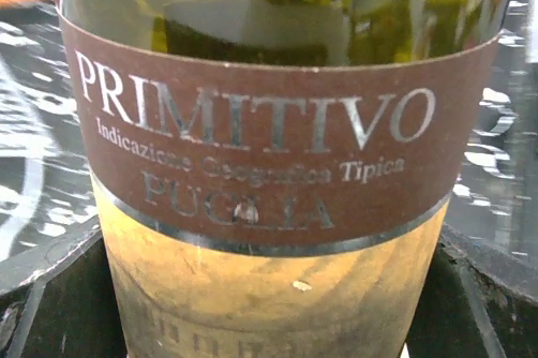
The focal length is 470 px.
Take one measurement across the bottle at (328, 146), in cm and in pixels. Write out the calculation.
Actual size ≈ 5.8 cm
Edges: (86, 146), (463, 146)
Size in the image = 463 - 86 = 377 px
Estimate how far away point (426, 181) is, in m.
0.069
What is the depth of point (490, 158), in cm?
42.2
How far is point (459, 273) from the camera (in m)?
0.092
